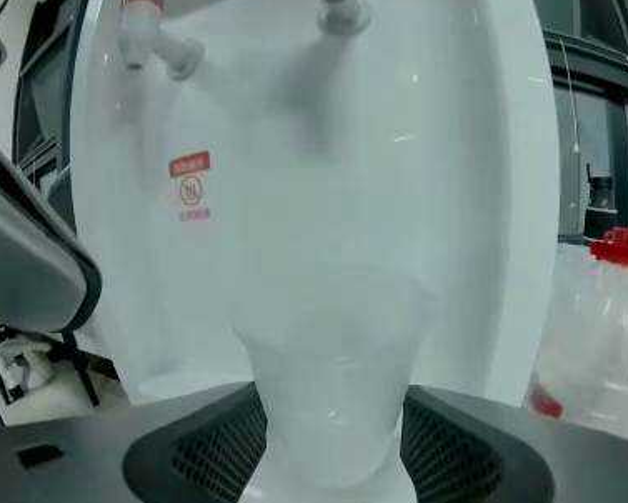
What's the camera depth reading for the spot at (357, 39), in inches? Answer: 4.4 inches.
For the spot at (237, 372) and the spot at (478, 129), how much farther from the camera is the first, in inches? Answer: 3.1 inches.
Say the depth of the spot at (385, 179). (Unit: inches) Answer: 4.7 inches.
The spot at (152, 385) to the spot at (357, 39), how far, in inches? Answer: 10.9 inches.
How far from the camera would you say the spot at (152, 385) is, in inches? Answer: 6.9 inches.
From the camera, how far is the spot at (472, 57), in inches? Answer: 3.3 inches.
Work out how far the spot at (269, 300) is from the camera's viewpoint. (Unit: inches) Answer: 6.0 inches.
